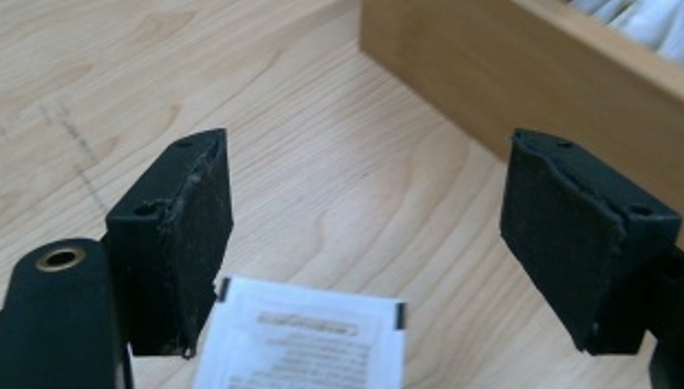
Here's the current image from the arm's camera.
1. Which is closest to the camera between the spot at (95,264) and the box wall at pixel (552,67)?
spot at (95,264)
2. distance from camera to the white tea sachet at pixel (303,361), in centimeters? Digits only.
16.6
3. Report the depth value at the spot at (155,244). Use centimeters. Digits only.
7.3
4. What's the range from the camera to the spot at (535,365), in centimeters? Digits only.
16.7
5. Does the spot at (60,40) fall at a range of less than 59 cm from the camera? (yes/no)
Yes
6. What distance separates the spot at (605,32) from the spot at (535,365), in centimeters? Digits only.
11.4
